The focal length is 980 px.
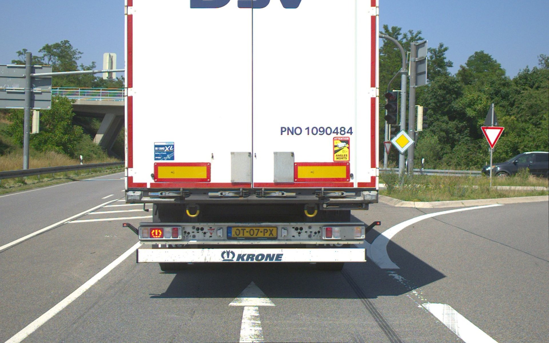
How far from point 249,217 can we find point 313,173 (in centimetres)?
222

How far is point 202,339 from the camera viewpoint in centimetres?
805

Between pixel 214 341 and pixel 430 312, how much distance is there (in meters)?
2.53

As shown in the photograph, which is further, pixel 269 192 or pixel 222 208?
pixel 222 208

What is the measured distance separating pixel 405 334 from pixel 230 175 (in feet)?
9.29

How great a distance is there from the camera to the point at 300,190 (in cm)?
980

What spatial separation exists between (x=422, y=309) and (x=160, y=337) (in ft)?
9.34

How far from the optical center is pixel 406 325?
29.0ft

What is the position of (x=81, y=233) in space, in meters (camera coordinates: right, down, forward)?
(-3.56, 1.20, 18.28)

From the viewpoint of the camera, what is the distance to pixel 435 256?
48.1 feet

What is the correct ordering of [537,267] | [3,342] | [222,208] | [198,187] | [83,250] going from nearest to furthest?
[3,342], [198,187], [222,208], [537,267], [83,250]

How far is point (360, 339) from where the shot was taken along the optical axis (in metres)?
8.13

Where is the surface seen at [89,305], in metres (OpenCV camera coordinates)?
(-1.80, 1.35, 9.66)

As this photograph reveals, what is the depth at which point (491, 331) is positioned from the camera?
8.67 m

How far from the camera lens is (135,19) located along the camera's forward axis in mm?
9850

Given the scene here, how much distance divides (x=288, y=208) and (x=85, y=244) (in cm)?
556

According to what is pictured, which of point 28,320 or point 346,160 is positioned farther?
point 346,160

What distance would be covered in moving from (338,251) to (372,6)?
357cm

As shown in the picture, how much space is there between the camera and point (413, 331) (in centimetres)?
860

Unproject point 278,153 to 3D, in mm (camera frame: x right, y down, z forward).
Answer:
(60, -150, 10177)

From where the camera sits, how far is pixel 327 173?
980 centimetres

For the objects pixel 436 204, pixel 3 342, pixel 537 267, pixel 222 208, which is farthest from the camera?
pixel 436 204
